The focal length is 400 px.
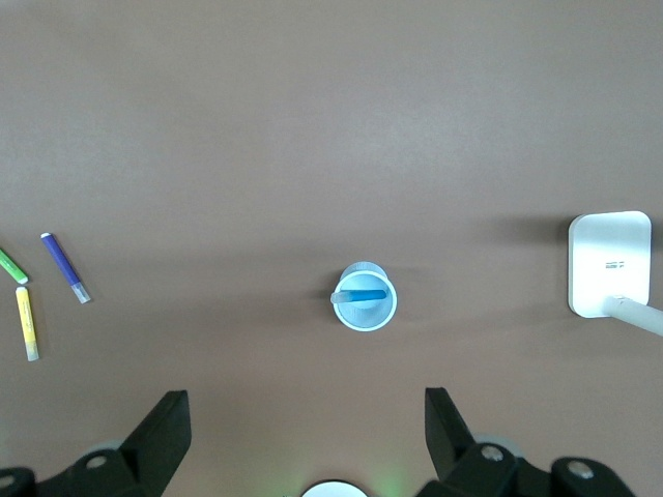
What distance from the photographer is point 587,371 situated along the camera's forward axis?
26.55 inches

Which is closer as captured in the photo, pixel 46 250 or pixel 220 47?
pixel 220 47

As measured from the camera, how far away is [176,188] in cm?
65.5

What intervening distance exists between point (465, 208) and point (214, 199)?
1.332 ft

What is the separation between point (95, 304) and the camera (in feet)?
2.273

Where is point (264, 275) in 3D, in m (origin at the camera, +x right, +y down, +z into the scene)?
(-0.116, 0.043, 0.672)

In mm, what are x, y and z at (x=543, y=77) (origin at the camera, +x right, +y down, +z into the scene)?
(319, -264, 605)

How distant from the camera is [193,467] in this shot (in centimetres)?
73.5

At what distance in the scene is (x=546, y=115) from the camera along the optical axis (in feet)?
2.012

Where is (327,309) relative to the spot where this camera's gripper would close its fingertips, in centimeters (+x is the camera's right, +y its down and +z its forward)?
(0.1, 4.0, 51.3)

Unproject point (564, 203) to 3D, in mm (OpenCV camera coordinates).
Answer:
(366, -74, 633)

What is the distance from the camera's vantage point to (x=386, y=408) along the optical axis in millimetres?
701

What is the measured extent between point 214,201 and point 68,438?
529 mm

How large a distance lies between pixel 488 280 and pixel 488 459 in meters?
0.596

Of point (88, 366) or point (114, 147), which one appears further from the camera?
point (88, 366)

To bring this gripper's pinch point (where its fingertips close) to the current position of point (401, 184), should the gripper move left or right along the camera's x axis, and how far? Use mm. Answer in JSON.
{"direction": "right", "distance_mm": 118}

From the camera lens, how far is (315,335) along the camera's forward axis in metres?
0.685

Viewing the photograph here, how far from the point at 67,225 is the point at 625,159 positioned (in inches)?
35.87

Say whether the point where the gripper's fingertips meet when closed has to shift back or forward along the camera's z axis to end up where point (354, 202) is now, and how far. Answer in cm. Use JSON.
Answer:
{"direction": "forward", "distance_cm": 48.3}

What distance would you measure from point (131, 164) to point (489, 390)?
71.3 cm

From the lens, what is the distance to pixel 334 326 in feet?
2.234

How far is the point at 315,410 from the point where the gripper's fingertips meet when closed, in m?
0.588

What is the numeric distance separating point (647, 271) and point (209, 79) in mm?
751

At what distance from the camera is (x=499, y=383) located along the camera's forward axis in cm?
68.5
